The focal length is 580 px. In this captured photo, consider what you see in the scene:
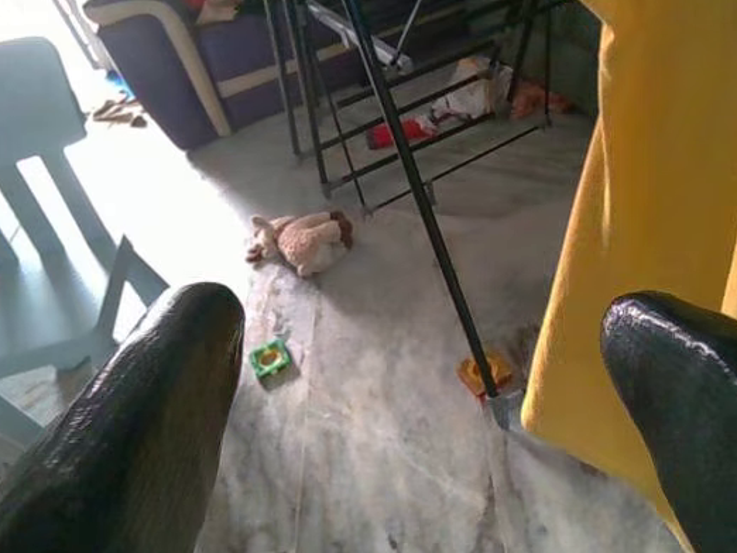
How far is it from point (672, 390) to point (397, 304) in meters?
1.088

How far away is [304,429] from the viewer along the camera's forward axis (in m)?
1.010

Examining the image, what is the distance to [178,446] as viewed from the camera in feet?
0.240

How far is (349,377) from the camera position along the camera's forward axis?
106.7 centimetres

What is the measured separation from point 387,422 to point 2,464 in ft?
1.835

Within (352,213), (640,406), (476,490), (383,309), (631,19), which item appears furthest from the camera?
(352,213)

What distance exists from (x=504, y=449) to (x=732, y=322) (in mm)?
871

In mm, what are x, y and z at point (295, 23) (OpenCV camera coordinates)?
(-124, -435, 989)

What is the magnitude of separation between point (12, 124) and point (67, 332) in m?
0.354

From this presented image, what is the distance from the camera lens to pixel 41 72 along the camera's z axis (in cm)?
91.7

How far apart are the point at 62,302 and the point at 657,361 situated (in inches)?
40.23

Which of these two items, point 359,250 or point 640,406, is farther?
point 359,250

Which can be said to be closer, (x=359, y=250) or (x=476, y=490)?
(x=476, y=490)

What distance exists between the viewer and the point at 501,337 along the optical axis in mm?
1049

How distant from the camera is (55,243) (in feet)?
3.524

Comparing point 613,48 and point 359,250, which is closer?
point 613,48

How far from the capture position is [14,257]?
1.077m

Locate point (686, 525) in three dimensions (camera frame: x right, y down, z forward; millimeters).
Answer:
(43, 34, 77)

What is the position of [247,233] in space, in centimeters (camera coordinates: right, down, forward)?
(-30.3, -10.8, 146.6)

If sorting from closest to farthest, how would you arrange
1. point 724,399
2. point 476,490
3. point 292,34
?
point 724,399
point 476,490
point 292,34

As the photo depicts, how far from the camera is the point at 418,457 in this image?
3.013ft

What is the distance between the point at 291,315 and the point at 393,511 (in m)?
0.486

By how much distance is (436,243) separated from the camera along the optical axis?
2.590 feet
